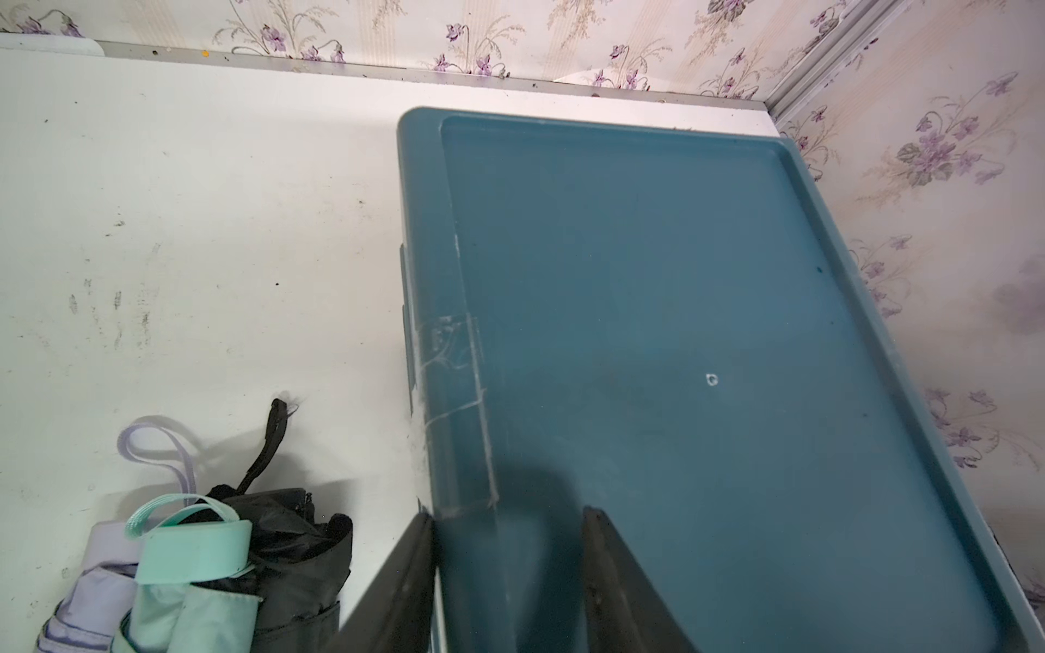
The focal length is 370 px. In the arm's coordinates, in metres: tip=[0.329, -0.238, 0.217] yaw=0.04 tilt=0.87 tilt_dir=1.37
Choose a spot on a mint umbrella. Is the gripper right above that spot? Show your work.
Mint umbrella: pixel (186, 589)
Going straight down, the gripper lands at: (514, 528)
Offset right in the image ≈ -0.134 m
Offset up in the image ≈ -0.038 m
Image right, in the arm's axes = (cos(yaw), sin(yaw)) = (cos(0.04), sin(0.04)) = (0.999, 0.040)
Image up, in the arm's axes = (-sin(yaw), cos(yaw)) = (-0.040, 0.999)
Move = offset right · image right + offset up · image up = -0.134 · (0.999, 0.040) + (-0.038) · (-0.040, 0.999) = (-0.132, -0.043) m
New position = tip + move = (0.329, -0.238) + (-0.132, -0.043) = (0.197, -0.281) m
Distance to move = √((-0.132)² + (-0.043)²) = 0.139 m
Lined up (within 0.02 m)? 0.139 ≥ 0.02, so no
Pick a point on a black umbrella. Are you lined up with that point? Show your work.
Black umbrella: pixel (294, 554)
Going straight down, the gripper lands at: (514, 528)
Offset right in the image ≈ -0.089 m
Offset up in the image ≈ -0.027 m
Image right, in the arm's axes = (cos(yaw), sin(yaw)) = (cos(0.04), sin(0.04)) = (0.999, 0.040)
Image up, in the arm's axes = (-sin(yaw), cos(yaw)) = (-0.040, 0.999)
Move = offset right · image right + offset up · image up = -0.089 · (0.999, 0.040) + (-0.027) · (-0.040, 0.999) = (-0.088, -0.031) m
New position = tip + move = (0.329, -0.238) + (-0.088, -0.031) = (0.241, -0.269) m
Distance to move = √((-0.088)² + (-0.031)²) = 0.093 m
Lined up (within 0.02 m)? 0.093 ≥ 0.02, so no
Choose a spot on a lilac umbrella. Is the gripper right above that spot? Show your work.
Lilac umbrella: pixel (90, 598)
Going straight down, the gripper lands at: (514, 528)
Offset right in the image ≈ -0.194 m
Offset up in the image ≈ -0.046 m
Image right, in the arm's axes = (cos(yaw), sin(yaw)) = (cos(0.04), sin(0.04)) = (0.999, 0.040)
Image up, in the arm's axes = (-sin(yaw), cos(yaw)) = (-0.040, 0.999)
Move = offset right · image right + offset up · image up = -0.194 · (0.999, 0.040) + (-0.046) · (-0.040, 0.999) = (-0.192, -0.054) m
New position = tip + move = (0.329, -0.238) + (-0.192, -0.054) = (0.137, -0.292) m
Distance to move = √((-0.192)² + (-0.054)²) = 0.199 m
Lined up (within 0.02 m)? 0.199 ≥ 0.02, so no
